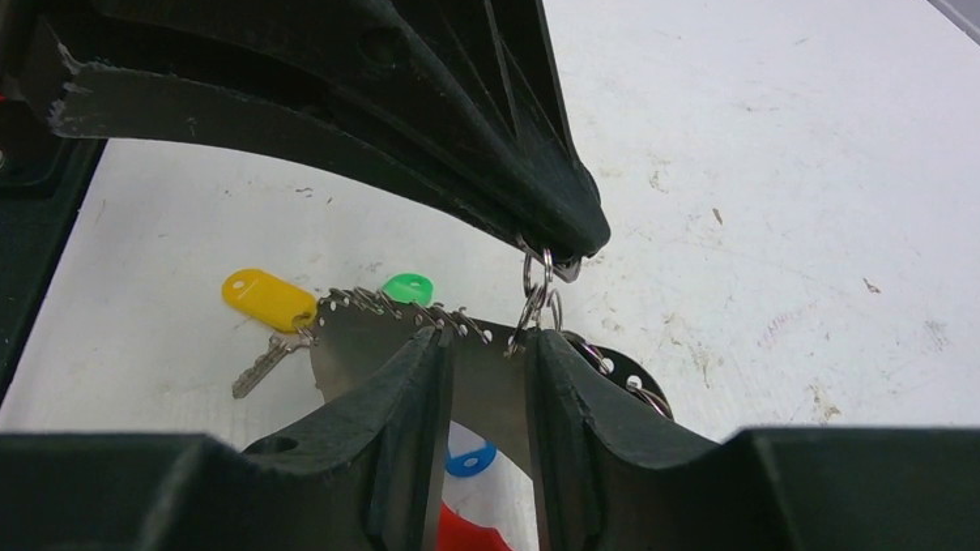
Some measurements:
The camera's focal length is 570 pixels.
**When listing objects in order starting from the image's right edge, does the yellow tag at (259,294) come after or before the gripper?**
after

**Which way should the wrist camera pan, right or left, to bring the thin key at (285,342) to the middle of the image?**
left

**Tracing a straight line with your finger from the green tag at (408,287) toward the yellow tag at (259,294), do you move right or left?**
left

